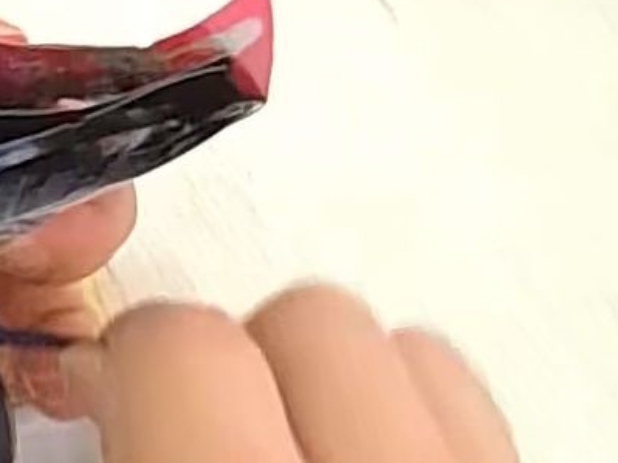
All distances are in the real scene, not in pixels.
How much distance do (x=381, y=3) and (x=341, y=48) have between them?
30 millimetres

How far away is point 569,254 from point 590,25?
12.0cm

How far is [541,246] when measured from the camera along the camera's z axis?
0.352 meters

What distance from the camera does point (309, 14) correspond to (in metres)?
0.417

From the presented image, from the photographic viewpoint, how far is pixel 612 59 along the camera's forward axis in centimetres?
41.2

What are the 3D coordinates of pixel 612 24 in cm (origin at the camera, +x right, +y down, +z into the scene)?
(11.9, -8.2, 42.8)

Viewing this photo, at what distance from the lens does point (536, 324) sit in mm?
332

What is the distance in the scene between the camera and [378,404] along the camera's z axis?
0.148m

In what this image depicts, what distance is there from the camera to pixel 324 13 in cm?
41.7

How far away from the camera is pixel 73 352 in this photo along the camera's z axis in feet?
0.551

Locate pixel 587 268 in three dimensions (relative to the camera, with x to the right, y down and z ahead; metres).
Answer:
(0.087, 0.011, 0.347)

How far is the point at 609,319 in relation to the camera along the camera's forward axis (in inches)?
13.20

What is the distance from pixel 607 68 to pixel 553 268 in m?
0.102

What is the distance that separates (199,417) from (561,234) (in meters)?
0.239

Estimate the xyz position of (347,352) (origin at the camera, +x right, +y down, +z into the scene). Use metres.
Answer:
(0.005, 0.017, 0.154)

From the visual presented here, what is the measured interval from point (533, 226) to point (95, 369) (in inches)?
8.60

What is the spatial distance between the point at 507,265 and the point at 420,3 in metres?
0.128

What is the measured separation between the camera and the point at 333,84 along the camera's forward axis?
1.301 ft
